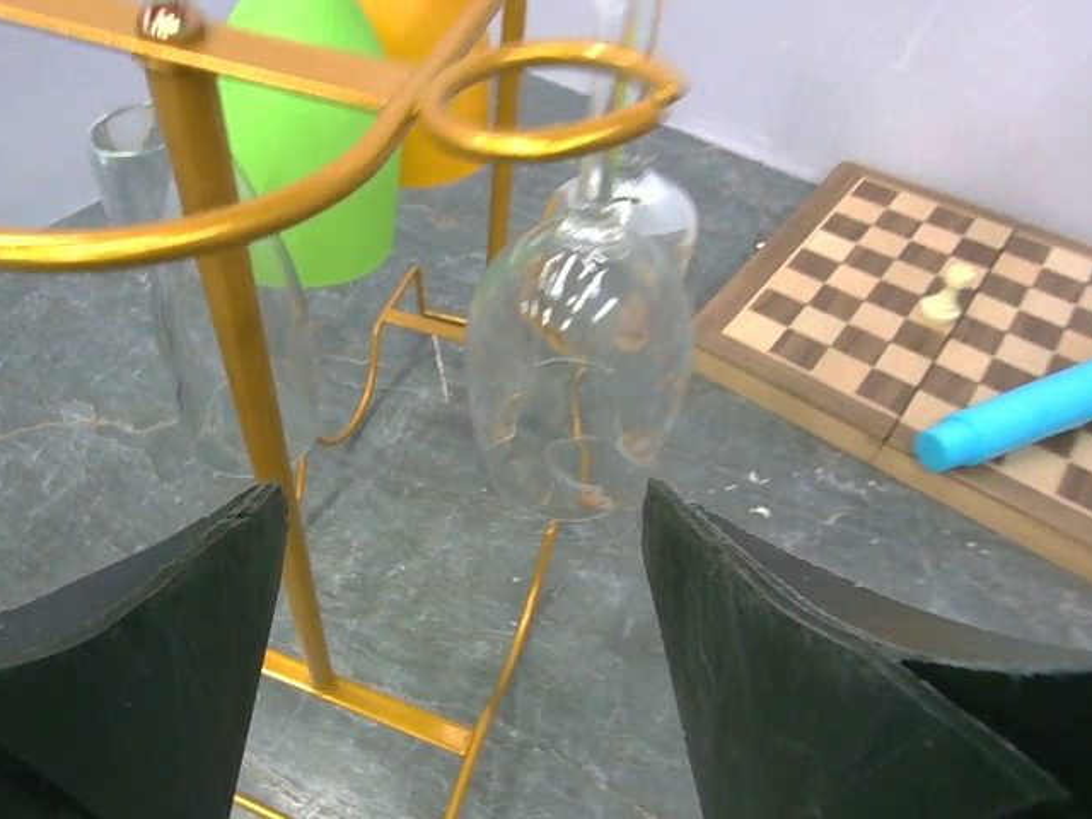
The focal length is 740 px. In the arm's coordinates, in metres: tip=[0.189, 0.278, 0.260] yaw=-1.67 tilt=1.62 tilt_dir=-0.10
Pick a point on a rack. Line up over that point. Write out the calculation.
Rack: at (188, 52)
Where the gripper would land: (463, 496)
Error right in the image ≈ -0.037 m
Error up in the image ≈ 0.020 m
Image right, in the arm's axes = (cos(yaw), sin(yaw)) = (cos(-1.67), sin(-1.67)) = (-0.099, -0.995)
Image up, in the arm's axes = (-sin(yaw), cos(yaw)) = (0.995, -0.099)
Move = error right × image right + error up × image up = -0.037 × (-0.099, -0.995) + 0.020 × (0.995, -0.099) = (0.024, 0.035) m
Goal = tip + move = (0.189, 0.278) + (0.024, 0.035) = (0.213, 0.313) m
Length of the move = √(0.024² + 0.035²) = 0.042 m
Lined up already (within 0.02 m)? 0.042 ≥ 0.02, so no
